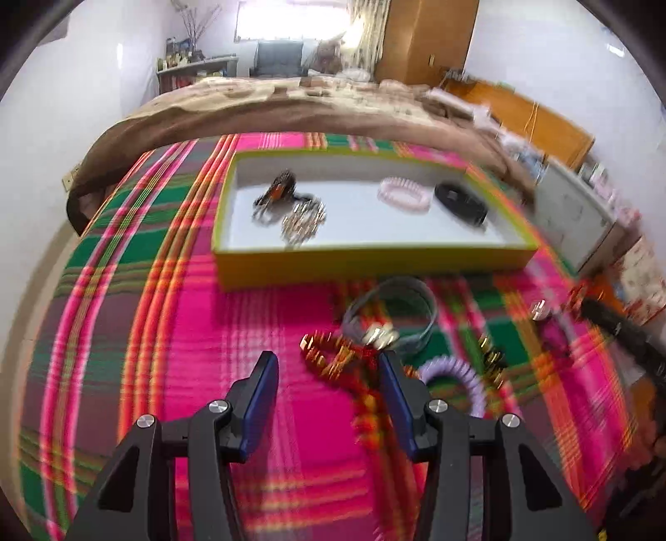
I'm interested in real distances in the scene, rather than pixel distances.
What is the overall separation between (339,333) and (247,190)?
0.165 metres

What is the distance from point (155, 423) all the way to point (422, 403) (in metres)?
0.091

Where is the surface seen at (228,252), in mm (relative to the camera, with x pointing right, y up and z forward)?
(-53, 20, 124)

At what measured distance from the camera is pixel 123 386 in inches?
3.92

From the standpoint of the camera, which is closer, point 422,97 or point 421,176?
point 421,176

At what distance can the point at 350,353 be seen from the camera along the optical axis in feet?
0.422

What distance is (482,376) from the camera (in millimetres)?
134

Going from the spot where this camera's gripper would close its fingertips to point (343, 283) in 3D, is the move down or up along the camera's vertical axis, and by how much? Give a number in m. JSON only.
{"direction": "up", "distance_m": 0.039}

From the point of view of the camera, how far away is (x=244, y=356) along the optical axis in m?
0.126

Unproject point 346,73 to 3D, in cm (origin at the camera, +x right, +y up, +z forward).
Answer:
(16.3, 213.1, 183.1)

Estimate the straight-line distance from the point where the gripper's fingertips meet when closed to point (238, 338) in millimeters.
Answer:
51

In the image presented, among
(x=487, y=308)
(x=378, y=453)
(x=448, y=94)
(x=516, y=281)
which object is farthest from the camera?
(x=448, y=94)

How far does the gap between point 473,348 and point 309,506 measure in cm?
13.4

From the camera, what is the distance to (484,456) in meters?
0.062

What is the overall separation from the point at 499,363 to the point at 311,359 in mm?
117

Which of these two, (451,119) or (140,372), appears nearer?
(140,372)

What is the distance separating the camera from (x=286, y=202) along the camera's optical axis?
8.32 inches

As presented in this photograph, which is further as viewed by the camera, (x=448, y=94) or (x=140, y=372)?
(x=448, y=94)

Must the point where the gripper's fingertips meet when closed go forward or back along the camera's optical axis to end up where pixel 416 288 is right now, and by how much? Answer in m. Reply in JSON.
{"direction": "forward", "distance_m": 0.040}

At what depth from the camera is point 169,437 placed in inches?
2.44

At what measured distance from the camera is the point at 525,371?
13.9cm

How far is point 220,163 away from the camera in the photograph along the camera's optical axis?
258 millimetres

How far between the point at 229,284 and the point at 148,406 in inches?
3.38

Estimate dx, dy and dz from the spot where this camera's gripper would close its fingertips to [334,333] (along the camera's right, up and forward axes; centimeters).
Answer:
(0.2, 1.1, 1.1)

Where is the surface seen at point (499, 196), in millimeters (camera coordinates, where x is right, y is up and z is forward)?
(265, 148, 315)

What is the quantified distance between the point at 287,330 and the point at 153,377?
8.2 centimetres

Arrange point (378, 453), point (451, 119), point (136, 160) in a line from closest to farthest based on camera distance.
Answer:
point (378, 453), point (136, 160), point (451, 119)
